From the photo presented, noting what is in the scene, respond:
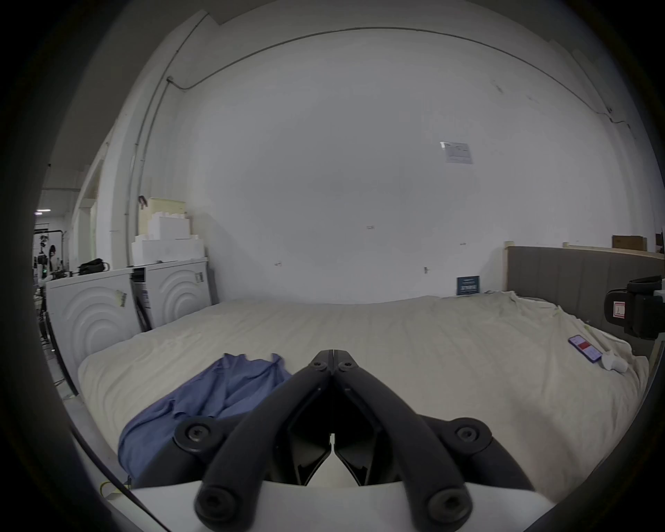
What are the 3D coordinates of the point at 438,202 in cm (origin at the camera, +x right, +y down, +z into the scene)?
(67.0, -40.9, 109.2)

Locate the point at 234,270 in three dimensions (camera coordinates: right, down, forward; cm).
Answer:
(-77.0, 3.1, 140.6)

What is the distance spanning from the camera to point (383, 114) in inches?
42.43

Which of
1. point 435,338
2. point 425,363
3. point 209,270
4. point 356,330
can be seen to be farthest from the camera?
point 209,270

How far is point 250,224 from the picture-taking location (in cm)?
133.8

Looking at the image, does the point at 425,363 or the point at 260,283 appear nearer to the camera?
the point at 425,363

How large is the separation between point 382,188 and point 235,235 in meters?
1.112

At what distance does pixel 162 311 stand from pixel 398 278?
148.6 centimetres

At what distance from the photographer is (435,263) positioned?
1.135 meters

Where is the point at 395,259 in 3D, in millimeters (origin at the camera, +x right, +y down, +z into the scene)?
(387, -42, 1180)

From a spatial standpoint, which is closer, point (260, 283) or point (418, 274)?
point (418, 274)

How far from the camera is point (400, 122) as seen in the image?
106.7 cm

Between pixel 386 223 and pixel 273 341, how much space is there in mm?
918

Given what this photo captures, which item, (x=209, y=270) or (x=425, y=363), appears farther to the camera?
(x=209, y=270)

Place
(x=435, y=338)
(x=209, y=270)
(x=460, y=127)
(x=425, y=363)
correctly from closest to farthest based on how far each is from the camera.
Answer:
(x=425, y=363)
(x=435, y=338)
(x=460, y=127)
(x=209, y=270)

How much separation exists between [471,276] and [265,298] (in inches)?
56.85

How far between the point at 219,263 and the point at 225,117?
1355 millimetres

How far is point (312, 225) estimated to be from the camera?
1.252 metres

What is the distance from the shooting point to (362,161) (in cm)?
114.9

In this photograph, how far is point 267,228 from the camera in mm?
1315

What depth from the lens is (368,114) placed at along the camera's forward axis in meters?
1.095

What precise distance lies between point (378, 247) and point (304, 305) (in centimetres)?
57.6

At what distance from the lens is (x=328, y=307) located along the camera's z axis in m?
1.124
